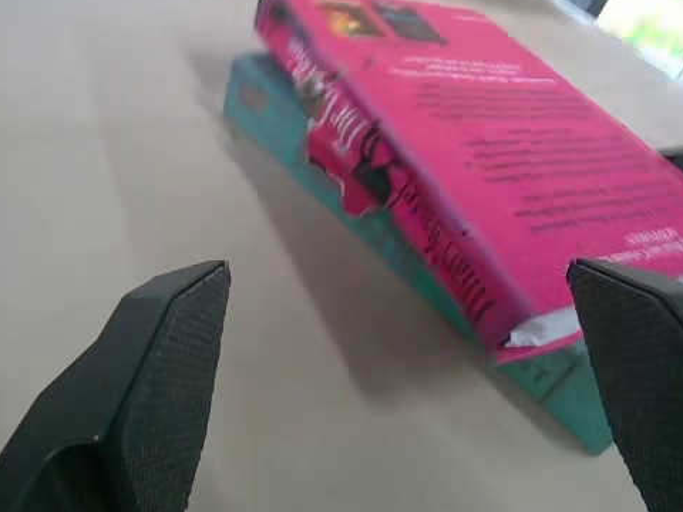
- depth gap the spot at pixel (561, 128) vs the spot at pixel (557, 221): 0.061m
- depth gap the spot at pixel (108, 110) vs the spot at pixel (450, 157): 0.049m
- depth gap the spot at pixel (115, 222) vs the spot at pixel (530, 349): 0.035m
- depth to the spot at pixel (319, 236): 0.239m
- 3D distance between the spot at pixel (557, 221) and the spot at pixel (450, 157): 0.045m
- straight-line distance the spot at pixel (561, 128) to the spot at pixel (115, 222): 0.198m
